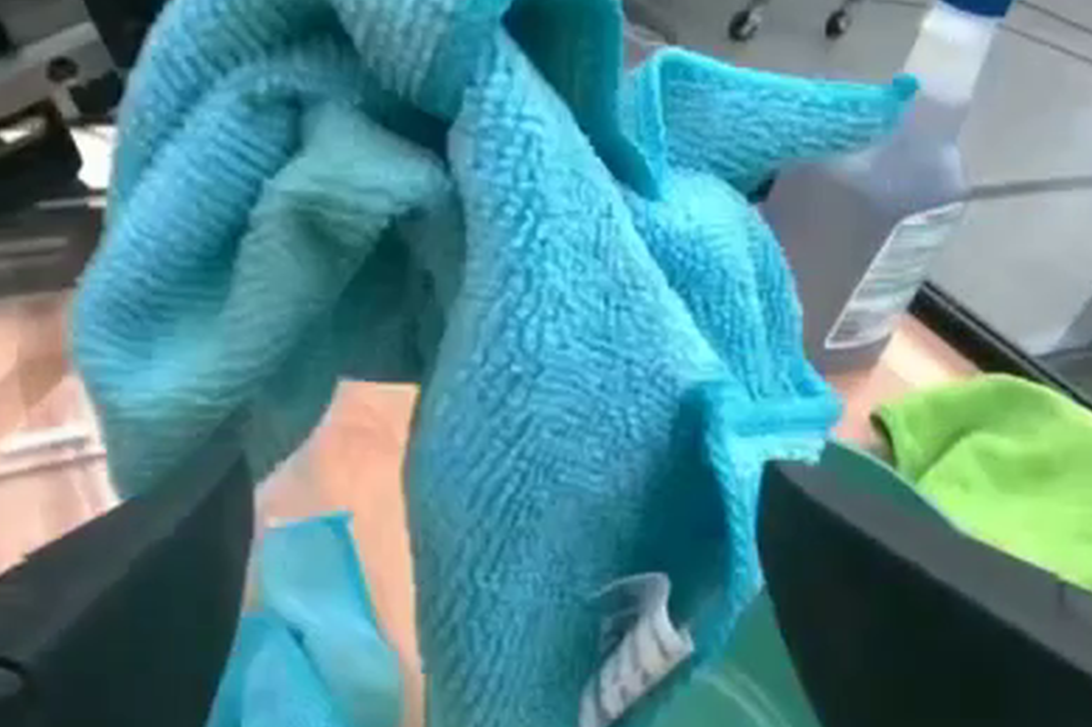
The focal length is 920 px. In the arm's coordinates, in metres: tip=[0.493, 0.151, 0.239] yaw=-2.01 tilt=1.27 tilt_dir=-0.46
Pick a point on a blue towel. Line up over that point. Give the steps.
Blue towel: pixel (436, 211)
Spot straight below the gripper: (514, 485)
Offset right in the image ≈ -0.011 m
Offset up in the image ≈ 0.020 m
Image right, in the arm's axes = (cos(yaw), sin(yaw)) = (cos(-2.01), sin(-2.01)) = (-0.425, -0.905)
Image up, in the arm's axes = (-sin(yaw), cos(yaw)) = (0.905, -0.425)
Move = offset right × image right + offset up × image up = -0.011 × (-0.425, -0.905) + 0.020 × (0.905, -0.425) = (0.023, 0.001) m
Goal = tip + move = (0.493, 0.151) + (0.023, 0.001) = (0.516, 0.152) m
Length of the move = √(0.023² + 0.001²) = 0.023 m
Lined up to begin with (within 0.02 m)? 0.023 ≥ 0.02, so no
